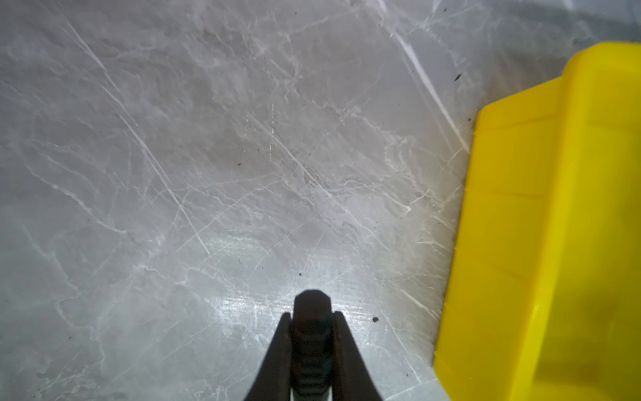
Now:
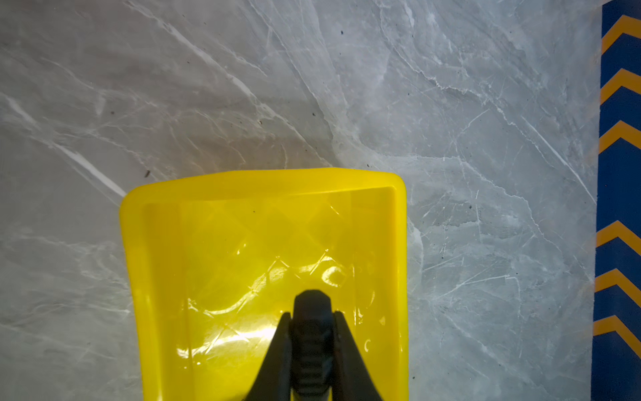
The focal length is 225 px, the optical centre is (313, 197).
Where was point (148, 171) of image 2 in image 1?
[459, 75]
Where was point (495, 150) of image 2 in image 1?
out of view
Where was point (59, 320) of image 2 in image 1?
[359, 198]
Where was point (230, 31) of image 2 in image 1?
out of view
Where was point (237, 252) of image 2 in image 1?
hidden
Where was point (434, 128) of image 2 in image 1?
out of view
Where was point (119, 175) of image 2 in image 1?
[435, 73]
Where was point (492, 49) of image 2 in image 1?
out of view
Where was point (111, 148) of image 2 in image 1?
[435, 45]
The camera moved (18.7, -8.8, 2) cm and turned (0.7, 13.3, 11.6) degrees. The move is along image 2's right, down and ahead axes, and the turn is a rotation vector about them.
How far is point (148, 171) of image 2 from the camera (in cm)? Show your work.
Match in image 1: (459, 75)
Lens distortion: small, but non-square pixels can throw off triangulation
Depth by eye ≈ 18.3 cm
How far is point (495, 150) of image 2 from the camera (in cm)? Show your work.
Match in image 1: out of view, so can't triangulate
Depth by eye ≈ 30.2 cm
